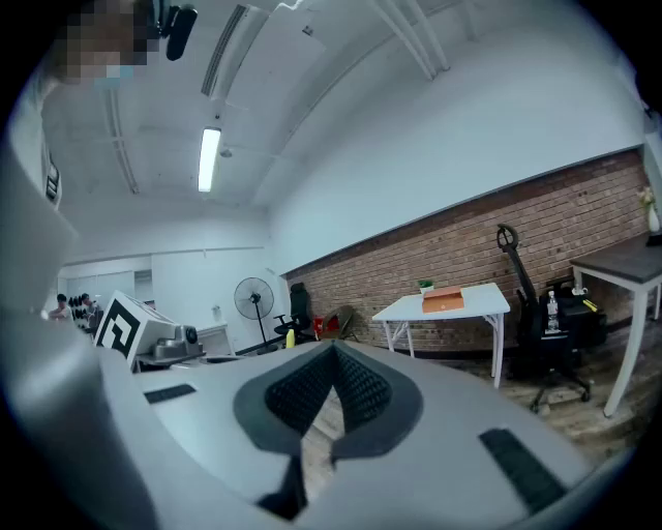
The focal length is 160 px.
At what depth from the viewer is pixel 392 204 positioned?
1476mm

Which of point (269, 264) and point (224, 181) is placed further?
point (269, 264)

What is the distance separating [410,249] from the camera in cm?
152.9

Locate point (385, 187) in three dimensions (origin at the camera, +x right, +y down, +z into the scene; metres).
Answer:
(0.551, -0.792, 1.506)

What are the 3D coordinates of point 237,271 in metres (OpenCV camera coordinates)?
(-1.995, 0.175, 2.981)

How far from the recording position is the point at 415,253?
4.899 feet

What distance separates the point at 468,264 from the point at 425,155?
1068 mm

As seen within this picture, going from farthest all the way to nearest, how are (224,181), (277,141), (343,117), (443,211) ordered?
(224,181) > (277,141) > (343,117) > (443,211)

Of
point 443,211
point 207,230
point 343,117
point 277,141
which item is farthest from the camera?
point 207,230

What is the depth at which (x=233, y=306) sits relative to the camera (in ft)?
9.079

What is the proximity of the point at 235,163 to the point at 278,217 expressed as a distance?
1408 mm

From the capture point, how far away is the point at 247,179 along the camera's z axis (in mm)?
2671

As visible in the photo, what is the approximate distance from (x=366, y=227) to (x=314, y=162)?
149.9cm

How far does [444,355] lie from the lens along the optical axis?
1.292 meters

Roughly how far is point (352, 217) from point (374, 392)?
1.909m

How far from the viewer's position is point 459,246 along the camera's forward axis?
117.8cm

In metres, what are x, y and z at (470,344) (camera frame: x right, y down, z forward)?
(1.323, 0.779, 1.119)

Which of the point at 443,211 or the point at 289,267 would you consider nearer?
the point at 443,211

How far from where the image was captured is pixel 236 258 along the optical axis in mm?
3024

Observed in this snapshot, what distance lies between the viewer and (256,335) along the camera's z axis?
2878 mm

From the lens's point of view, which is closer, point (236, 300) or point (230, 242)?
point (236, 300)

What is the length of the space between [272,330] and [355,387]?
3.582 m

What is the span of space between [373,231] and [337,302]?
1242 mm
